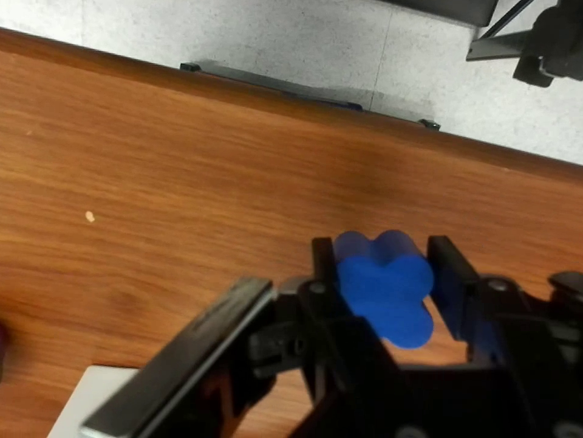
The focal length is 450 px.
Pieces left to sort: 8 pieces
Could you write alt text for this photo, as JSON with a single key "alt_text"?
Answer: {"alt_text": "View from a robot's wrist looking down over a wood-grain table, with a pale speckled floor beyond its edge."}
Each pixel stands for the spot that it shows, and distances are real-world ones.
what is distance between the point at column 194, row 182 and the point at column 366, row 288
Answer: Roughly 4.3 inches.
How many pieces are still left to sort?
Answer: 8 pieces
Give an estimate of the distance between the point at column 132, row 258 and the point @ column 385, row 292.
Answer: Looks like 5.7 inches.
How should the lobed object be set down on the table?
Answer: Lower it gently, then open the jaws.
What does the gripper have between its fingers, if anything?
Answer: A blue object with rounded lobes.
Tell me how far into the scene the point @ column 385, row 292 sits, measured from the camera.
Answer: I'd estimate 6.0 inches.
